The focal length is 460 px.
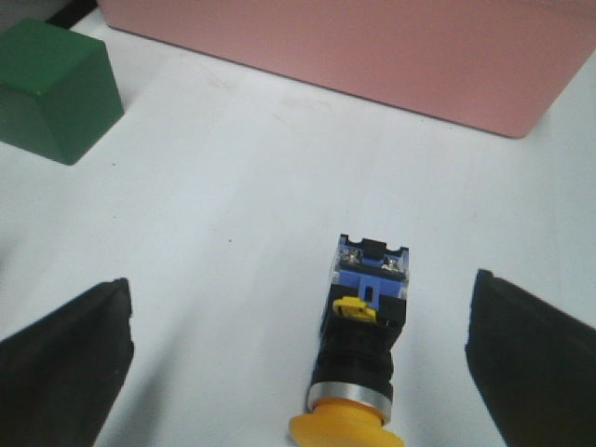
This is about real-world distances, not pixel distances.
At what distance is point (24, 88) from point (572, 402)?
228 mm

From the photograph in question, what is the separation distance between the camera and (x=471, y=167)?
10.39 inches

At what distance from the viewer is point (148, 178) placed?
242 mm

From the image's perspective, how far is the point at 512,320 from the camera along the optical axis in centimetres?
8.4

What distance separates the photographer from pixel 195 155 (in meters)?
0.255

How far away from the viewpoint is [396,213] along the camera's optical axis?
239mm

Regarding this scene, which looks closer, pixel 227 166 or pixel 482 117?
pixel 227 166

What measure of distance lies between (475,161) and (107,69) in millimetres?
209

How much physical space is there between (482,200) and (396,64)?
9.0 centimetres

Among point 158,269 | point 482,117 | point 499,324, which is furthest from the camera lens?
point 482,117

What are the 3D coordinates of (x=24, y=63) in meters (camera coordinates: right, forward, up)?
(-0.128, 0.216, 0.065)

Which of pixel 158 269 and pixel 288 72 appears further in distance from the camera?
pixel 288 72

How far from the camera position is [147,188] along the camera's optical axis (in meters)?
0.237

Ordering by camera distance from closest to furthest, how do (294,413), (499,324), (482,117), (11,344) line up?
(11,344) → (499,324) → (294,413) → (482,117)

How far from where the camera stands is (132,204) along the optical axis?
9.05 inches

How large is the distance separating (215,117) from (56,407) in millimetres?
220

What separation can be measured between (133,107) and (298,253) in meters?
0.139

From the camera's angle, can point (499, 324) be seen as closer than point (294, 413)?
Yes

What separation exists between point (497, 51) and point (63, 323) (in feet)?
0.773

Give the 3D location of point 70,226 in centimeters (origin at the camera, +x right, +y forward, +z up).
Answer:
(-10.9, 21.9, -1.1)

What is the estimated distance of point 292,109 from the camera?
0.930 feet

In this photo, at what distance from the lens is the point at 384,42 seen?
0.253 metres

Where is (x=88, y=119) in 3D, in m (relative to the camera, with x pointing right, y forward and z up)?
(-0.110, 0.240, 0.043)
